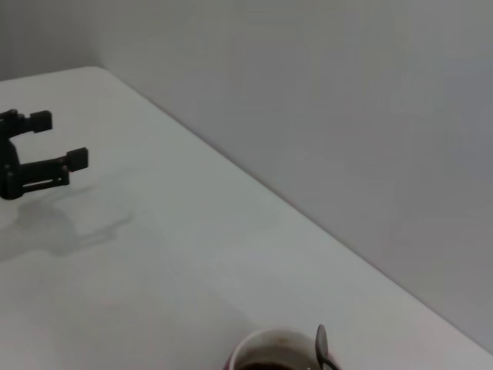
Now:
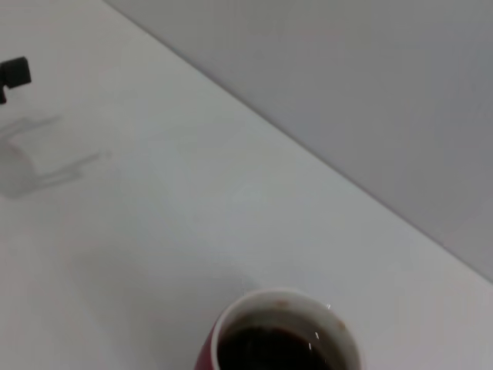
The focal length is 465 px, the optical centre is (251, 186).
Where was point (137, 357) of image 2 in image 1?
out of view
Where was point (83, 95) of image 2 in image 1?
[114, 166]
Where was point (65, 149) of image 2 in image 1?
[100, 213]
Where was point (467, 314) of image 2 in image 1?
[437, 357]
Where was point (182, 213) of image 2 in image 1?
[199, 268]
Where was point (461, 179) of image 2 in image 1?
[428, 243]
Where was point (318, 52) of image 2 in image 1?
[311, 137]
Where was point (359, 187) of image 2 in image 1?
[347, 248]
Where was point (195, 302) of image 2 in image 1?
[210, 343]
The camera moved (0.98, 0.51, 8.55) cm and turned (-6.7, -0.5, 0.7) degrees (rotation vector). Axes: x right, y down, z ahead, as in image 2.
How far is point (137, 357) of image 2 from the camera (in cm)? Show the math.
In image 1: out of view, so can't triangulate
Estimated depth ≈ 30.5 cm
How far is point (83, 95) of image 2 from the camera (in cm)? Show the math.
In image 1: (114, 166)
Lens distortion: small
With the camera's turn undone = (114, 166) rotated by (6.7, 0.5, -0.7) degrees = (116, 113)
Shift in x = 116 - 83 = 33 px
Pixels from centre = 116 - 251 = -135 px
Depth = (focal length * move right - pixels from centre * move ahead) / shift = (465 * 0.98 - (-135) * 8.55) / 33 = (455.7 - (-1154.25)) / 33 = 1609.95 / 33 = 48.8 cm
